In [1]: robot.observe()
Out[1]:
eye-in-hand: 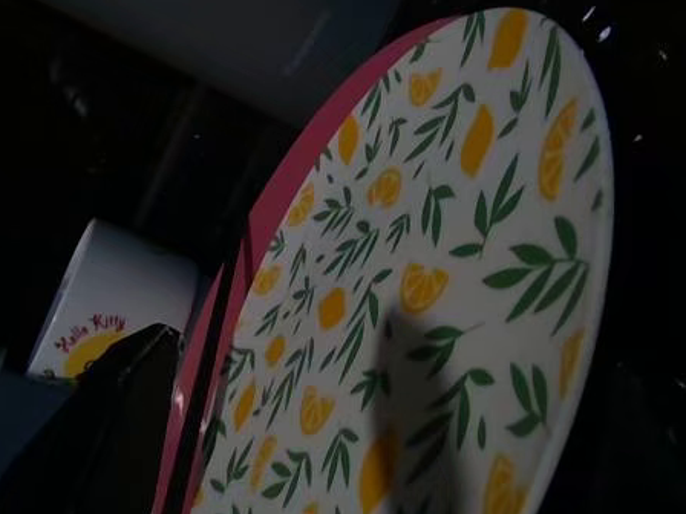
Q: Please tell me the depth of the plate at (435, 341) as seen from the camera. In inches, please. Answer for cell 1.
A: about 5.5 inches
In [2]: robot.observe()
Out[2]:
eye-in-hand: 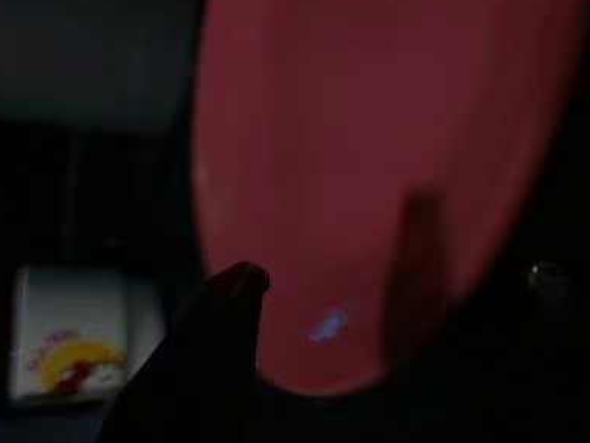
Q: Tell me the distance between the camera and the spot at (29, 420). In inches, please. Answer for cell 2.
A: about 15.6 inches
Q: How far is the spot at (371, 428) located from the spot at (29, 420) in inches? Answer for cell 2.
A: about 11.5 inches
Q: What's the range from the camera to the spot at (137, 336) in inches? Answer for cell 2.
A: about 15.4 inches
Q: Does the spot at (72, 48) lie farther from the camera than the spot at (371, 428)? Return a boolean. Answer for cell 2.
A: true
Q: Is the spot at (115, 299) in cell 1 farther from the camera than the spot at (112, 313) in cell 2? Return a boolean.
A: false
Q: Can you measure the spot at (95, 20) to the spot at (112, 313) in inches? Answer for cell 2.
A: about 6.8 inches
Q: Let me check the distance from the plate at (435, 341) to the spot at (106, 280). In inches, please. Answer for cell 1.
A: about 8.7 inches
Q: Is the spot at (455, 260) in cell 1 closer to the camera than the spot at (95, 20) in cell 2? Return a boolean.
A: true
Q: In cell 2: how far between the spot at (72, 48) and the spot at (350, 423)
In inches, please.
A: about 11.0 inches
